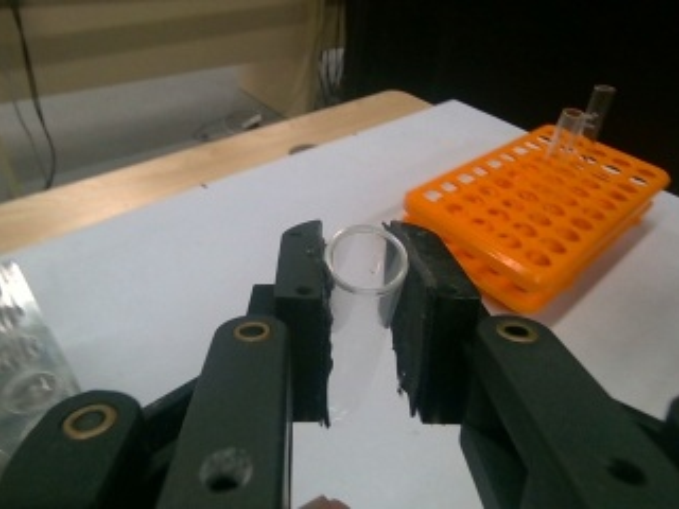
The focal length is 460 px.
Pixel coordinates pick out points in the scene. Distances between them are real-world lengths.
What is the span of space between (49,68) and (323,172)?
1.222 m

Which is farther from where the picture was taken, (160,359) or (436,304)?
(160,359)

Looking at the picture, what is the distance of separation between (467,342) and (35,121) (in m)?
1.646

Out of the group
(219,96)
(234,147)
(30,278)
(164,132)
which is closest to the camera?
(30,278)

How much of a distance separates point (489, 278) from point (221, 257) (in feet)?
0.654

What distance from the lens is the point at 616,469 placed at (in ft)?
0.170

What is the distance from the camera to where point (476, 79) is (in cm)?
129.2

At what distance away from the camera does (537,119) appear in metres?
1.174

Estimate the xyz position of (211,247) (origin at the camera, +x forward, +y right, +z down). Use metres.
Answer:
(0.359, -0.102, -0.006)

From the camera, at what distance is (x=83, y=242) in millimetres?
345

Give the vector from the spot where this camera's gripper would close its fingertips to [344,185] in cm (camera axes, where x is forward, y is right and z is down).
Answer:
(33.8, 0.2, -6.9)

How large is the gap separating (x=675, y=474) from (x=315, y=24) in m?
1.928

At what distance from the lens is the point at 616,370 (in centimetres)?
31.7

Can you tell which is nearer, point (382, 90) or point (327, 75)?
point (382, 90)

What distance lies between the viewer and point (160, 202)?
39.6 cm

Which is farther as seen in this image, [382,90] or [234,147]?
[382,90]

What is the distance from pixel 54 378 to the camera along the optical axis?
0.586ft

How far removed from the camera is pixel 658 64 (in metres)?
0.937

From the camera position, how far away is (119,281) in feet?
1.049

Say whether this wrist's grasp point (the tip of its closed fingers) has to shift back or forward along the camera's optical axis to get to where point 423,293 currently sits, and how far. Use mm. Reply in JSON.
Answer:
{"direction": "back", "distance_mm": 28}

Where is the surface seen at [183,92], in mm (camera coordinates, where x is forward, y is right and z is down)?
(2186, -759, -788)

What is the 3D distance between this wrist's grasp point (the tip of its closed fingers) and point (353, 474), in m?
0.171

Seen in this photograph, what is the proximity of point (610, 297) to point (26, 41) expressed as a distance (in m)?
1.471

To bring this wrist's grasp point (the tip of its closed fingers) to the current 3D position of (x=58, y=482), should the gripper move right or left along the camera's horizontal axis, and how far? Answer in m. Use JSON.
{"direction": "left", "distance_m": 0.033}

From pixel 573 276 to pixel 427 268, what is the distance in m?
0.306

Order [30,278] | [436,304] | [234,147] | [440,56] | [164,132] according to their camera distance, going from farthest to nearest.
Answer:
1. [164,132]
2. [440,56]
3. [234,147]
4. [30,278]
5. [436,304]

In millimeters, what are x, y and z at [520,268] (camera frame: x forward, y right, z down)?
(311, 119, 9)
